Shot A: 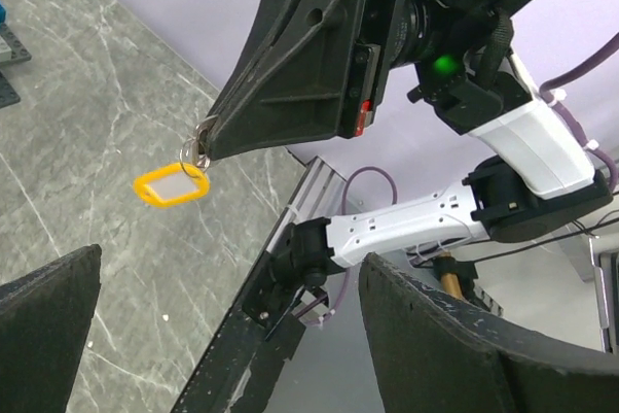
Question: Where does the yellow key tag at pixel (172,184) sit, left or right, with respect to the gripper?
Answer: left

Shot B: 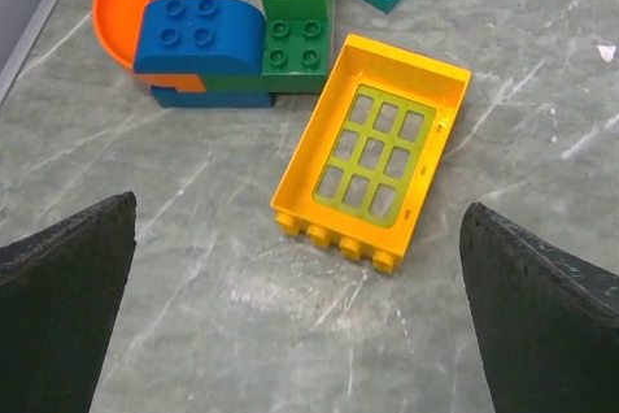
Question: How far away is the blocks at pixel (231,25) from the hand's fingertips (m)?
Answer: 0.143 meters

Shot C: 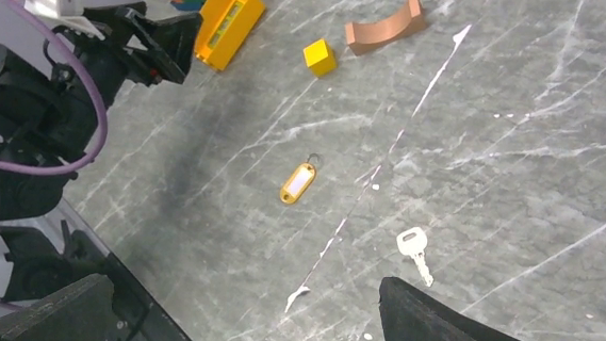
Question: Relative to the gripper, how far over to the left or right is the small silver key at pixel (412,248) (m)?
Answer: right 0.144 meters

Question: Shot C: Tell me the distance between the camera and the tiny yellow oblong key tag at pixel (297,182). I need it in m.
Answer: 0.500 meters

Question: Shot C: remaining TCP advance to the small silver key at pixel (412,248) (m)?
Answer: 0.174 meters

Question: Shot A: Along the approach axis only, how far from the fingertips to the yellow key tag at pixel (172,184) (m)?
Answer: 0.065 meters

